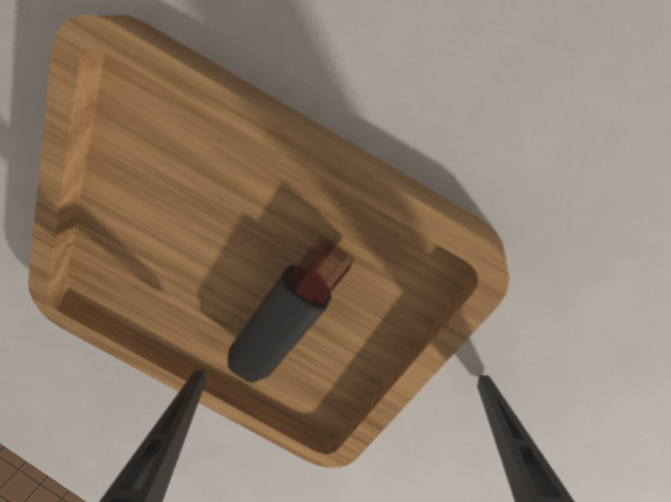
I'd like to know the vertical offset, gripper frame, from my fingers' line to the plug.
1. 2.7 cm down 2. 2.7 cm up
2. 2.7 cm up
Which direction, left or right, aligns the end effector with the plug?
1. right 2. left
2. left
pointing line of jaws within 2.8 cm of the tray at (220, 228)
1. Yes 2. No
2. No
Give the vertical distance between the gripper's pointing direction and point (88, 282) in the hand-mounted camera view. I need it in cm.
1.8 cm up
How far is the tray in front of your fingers, counting only the direction they point in cm?
1.6 cm
